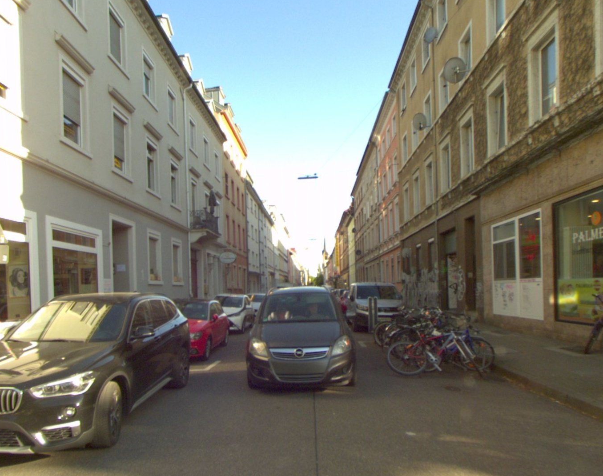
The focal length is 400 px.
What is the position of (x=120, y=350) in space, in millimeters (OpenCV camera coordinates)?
(-2136, 1302, 4405)

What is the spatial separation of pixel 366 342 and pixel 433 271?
9718 mm

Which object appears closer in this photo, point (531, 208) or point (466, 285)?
point (531, 208)

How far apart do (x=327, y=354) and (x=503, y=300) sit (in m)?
8.89

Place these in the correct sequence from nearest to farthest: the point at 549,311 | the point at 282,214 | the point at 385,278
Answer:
the point at 549,311 → the point at 385,278 → the point at 282,214

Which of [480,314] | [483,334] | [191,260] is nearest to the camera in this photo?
[483,334]

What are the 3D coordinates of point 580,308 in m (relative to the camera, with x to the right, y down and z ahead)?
(5.91, 1.57, 9.30)

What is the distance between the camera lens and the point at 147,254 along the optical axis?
14.7 meters

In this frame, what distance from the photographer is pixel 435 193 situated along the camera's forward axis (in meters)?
20.3

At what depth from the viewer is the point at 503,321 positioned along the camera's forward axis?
497 inches

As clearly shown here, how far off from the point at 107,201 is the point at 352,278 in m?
54.6

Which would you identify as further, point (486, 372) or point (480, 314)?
point (480, 314)

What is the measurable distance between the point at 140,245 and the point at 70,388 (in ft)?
37.8

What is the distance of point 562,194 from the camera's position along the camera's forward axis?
995 centimetres

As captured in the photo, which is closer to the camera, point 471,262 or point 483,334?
point 483,334

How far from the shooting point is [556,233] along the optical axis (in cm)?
1026

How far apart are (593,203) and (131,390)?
9530 millimetres

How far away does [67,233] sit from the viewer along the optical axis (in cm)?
986

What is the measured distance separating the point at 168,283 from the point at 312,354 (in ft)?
41.0

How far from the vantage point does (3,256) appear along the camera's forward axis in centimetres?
652

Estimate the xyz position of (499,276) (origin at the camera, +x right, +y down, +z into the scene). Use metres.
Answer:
(5.96, 1.27, 13.13)

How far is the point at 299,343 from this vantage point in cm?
603

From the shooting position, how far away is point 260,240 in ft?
152
